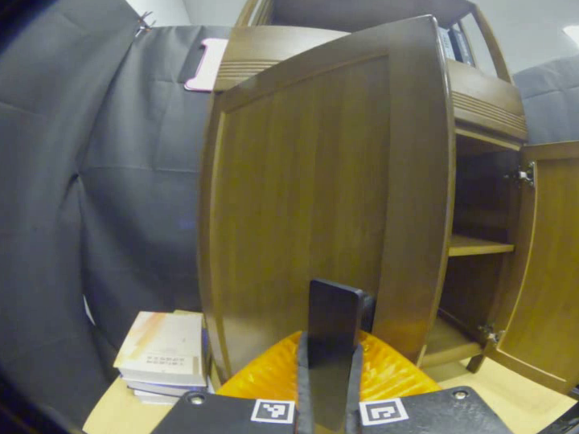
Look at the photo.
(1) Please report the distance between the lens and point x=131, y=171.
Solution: Around 79.8 cm
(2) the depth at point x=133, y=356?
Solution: Around 36.9 cm
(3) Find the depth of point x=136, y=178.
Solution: Around 80.6 cm
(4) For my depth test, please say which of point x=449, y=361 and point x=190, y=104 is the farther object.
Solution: Point x=190, y=104
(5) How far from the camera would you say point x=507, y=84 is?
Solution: Around 32.7 cm
